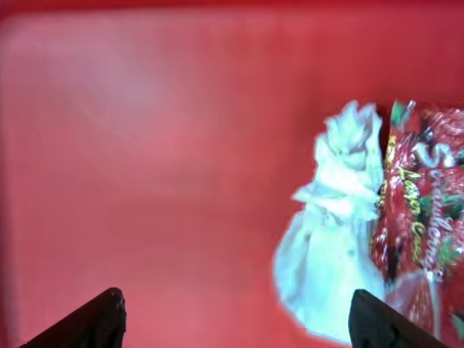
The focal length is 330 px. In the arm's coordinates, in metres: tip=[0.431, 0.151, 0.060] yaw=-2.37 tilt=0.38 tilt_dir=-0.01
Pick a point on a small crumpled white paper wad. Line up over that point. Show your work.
Small crumpled white paper wad: at (332, 246)
Spot straight below the gripper: (274, 236)
Gap right in the image ≈ 0.026 m
Gap up in the image ≈ 0.010 m, after correcting for the viewing angle (in raw pixels, the point is below the landing spot)
Image right, in the arm's axes = (cos(yaw), sin(yaw)) = (cos(-2.37), sin(-2.37)) = (-0.717, -0.697)
Image up, in the arm's axes = (-sin(yaw), cos(yaw)) = (0.697, -0.717)
Move = gap right × image right + gap up × image up = 0.026 × (-0.717, -0.697) + 0.010 × (0.697, -0.717) = (-0.012, -0.025) m
New position = tip + move = (0.431, 0.151) + (-0.012, -0.025) = (0.419, 0.126) m
Distance to move = √((-0.012)² + (-0.025)²) = 0.028 m
Lined up before the move (within 0.02 m)? 0.028 ≥ 0.02, so no
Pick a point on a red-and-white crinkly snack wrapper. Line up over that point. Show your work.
Red-and-white crinkly snack wrapper: at (445, 194)
Spot straight below the gripper: (274, 236)
Gap right in the image ≈ 0.065 m
Gap up in the image ≈ 0.026 m
Image right, in the arm's axes = (cos(yaw), sin(yaw)) = (cos(-2.37), sin(-2.37)) = (-0.717, -0.697)
Image up, in the arm's axes = (-sin(yaw), cos(yaw)) = (0.697, -0.717)
Move = gap right × image right + gap up × image up = 0.065 × (-0.717, -0.697) + 0.026 × (0.697, -0.717) = (-0.028, -0.064) m
New position = tip + move = (0.431, 0.151) + (-0.028, -0.064) = (0.403, 0.087) m
Distance to move = √((-0.028)² + (-0.064)²) = 0.070 m
Lined up before the move (within 0.02 m)? 0.070 ≥ 0.02, so no
